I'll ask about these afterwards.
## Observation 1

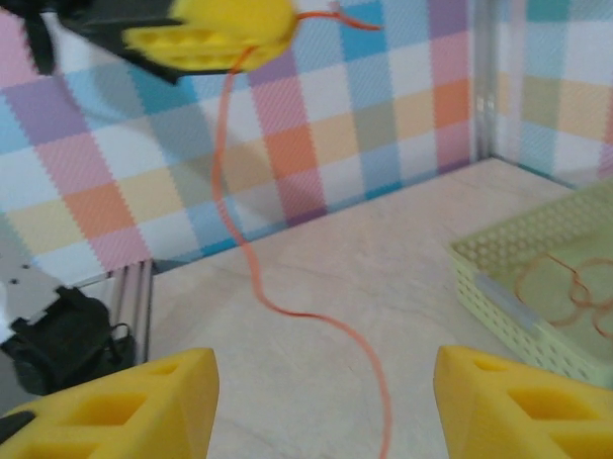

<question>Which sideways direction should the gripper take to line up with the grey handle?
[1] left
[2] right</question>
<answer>2</answer>
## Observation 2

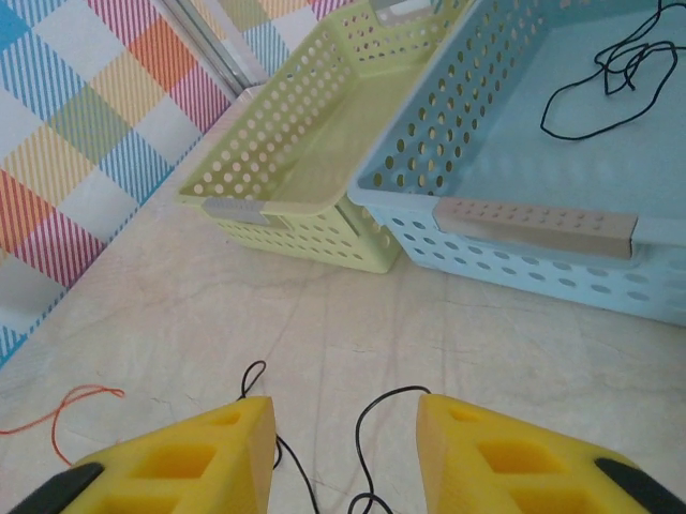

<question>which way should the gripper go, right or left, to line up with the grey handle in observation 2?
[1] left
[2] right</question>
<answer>2</answer>
